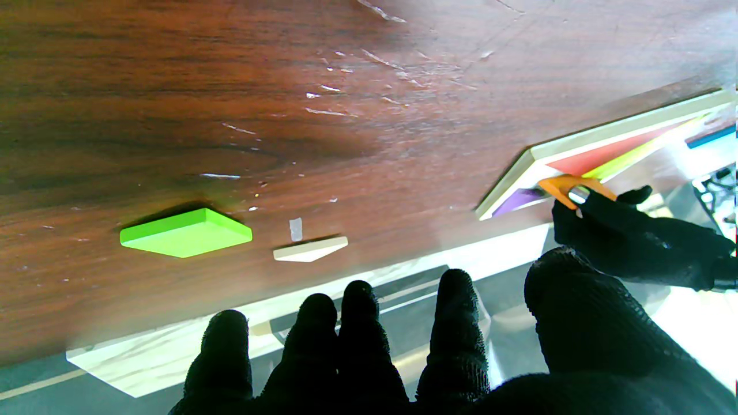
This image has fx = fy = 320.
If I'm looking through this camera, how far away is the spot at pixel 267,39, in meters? 0.089
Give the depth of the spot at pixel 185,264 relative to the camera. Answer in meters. 0.256
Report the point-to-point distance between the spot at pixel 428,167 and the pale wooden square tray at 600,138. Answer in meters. 0.134
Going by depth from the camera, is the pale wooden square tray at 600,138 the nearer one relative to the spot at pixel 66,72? no
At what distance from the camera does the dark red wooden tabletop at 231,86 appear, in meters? 0.100
